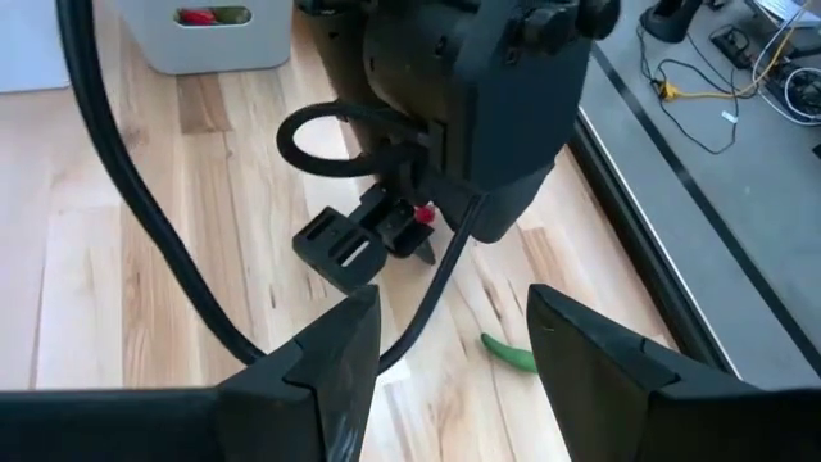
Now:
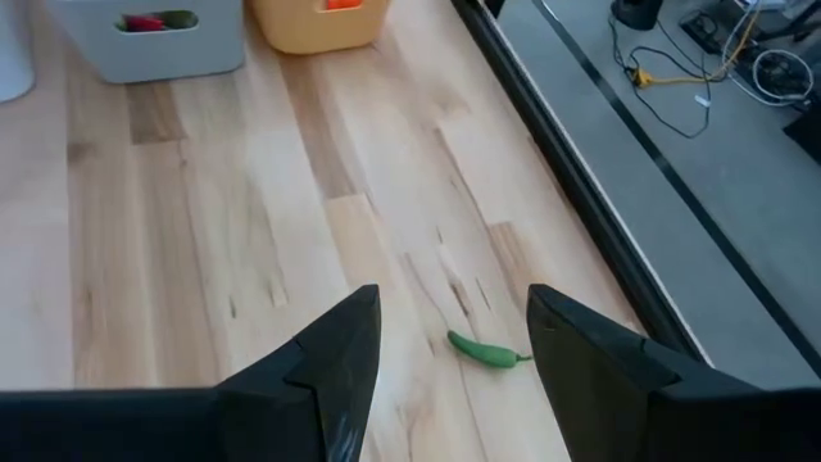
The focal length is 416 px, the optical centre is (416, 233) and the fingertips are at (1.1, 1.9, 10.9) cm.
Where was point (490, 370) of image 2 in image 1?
[521, 373]
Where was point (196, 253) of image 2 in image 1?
[239, 242]
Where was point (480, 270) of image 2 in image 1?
[513, 274]
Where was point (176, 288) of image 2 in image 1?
[219, 274]
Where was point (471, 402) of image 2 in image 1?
[501, 403]
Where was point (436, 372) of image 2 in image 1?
[468, 373]
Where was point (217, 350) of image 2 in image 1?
[257, 338]
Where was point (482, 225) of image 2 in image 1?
[517, 229]
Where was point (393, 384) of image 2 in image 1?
[425, 382]
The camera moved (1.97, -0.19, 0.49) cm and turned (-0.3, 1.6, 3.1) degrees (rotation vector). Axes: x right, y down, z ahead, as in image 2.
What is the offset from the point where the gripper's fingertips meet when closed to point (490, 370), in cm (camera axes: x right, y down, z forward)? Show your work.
In image 1: (521, 373)
Lens distortion: small
Without the rotation = (521, 373) rotated by (0.3, -1.6, -3.1) degrees = (516, 364)
Shift in x = 516 - 490 = 26 px
Pixels from centre = 516 - 416 = 100 px
Depth = (focal length × move right - pixels from centre × move ahead) / shift = (416 × 1.97 - 100 × 0.49) / 26 = (819.52 - 49) / 26 = 770.52 / 26 = 29.6 cm
Right of the camera = (x - centre x) × depth / focal length = (490 - 416) × 29.6 / 416 = 5.3 cm
Down from the camera = (y - centre y) × depth / focal length = (370 - 233) × 29.6 / 416 = 9.7 cm
From the fingertips = (right, down, depth) - fingertips = (5.3, 9.7, 29.6) - (1.1, 1.9, 10.9) = (4.2, 7.8, 18.7) cm
Between the fingers? no
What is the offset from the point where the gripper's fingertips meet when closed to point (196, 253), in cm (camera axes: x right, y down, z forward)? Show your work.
In image 1: (239, 242)
Lens distortion: small
Without the rotation = (239, 242) rotated by (0.3, -1.6, -3.1) degrees = (226, 250)
Shift in x = 226 - 196 = 30 px
Pixels from centre = 226 - 416 = -190 px
Depth = (focal length × move right - pixels from centre × move ahead) / shift = (416 × 1.97 - (-190) × 0.49) / 30 = (819.52 - (-93.1)) / 30 = 912.62 / 30 = 30.4 cm
Right of the camera = (x - centre x) × depth / focal length = (196 - 416) × 30.4 / 416 = -16.1 cm
Down from the camera = (y - centre y) × depth / focal length = (253 - 233) × 30.4 / 416 = 1.5 cm
From the fingertips = (right, down, depth) - fingertips = (-16.1, 1.5, 30.4) - (1.1, 1.9, 10.9) = (-17.2, -0.4, 19.5) cm
Between the fingers? no
